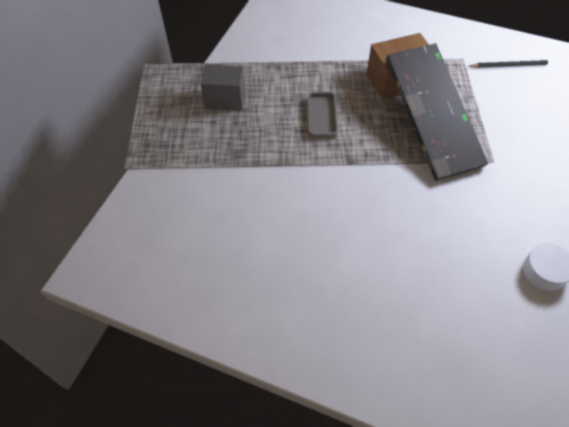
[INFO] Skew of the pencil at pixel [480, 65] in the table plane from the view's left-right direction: 3°
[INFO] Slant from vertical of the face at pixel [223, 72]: 90°
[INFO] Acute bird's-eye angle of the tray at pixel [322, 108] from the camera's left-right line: 90°
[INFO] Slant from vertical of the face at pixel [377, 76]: 0°
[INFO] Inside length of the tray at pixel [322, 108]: 83 millimetres
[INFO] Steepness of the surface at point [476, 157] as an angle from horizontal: 19°
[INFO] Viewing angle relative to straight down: 33°
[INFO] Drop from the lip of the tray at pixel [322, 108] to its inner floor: 9 millimetres
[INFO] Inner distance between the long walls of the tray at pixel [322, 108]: 38 millimetres
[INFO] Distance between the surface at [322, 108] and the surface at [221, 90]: 156 millimetres
